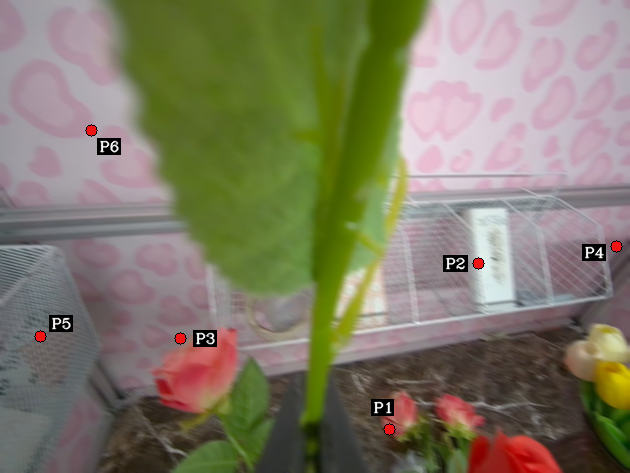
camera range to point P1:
49 cm
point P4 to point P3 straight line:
101 cm
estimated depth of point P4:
65 cm
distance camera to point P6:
30 cm
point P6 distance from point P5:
22 cm
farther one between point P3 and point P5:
Point P3
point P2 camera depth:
38 cm
